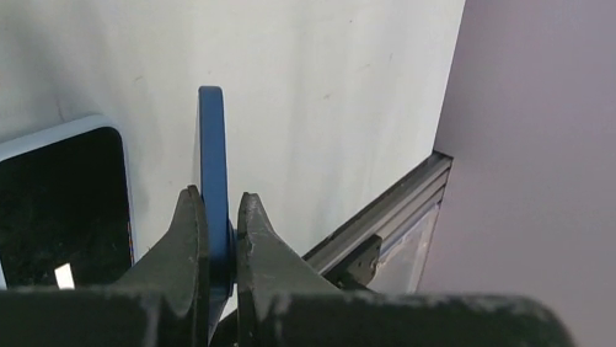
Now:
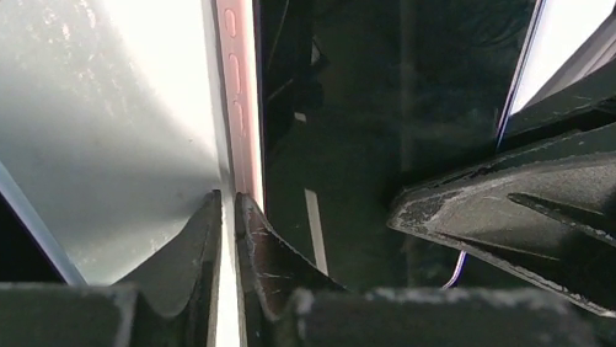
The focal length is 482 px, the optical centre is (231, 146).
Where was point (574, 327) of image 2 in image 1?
on the gripper
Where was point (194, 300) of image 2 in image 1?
on the gripper
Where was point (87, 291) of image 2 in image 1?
on the gripper
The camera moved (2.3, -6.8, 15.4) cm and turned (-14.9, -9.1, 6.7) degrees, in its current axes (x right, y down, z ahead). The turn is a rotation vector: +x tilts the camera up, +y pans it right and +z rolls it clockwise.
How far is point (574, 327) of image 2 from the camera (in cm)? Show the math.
Same point in image 1: it moves with the camera, so can't triangulate
Depth ≈ 3.2 cm
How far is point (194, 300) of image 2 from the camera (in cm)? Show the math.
Same point in image 1: it moves with the camera, so can't triangulate
Depth ≈ 7.3 cm
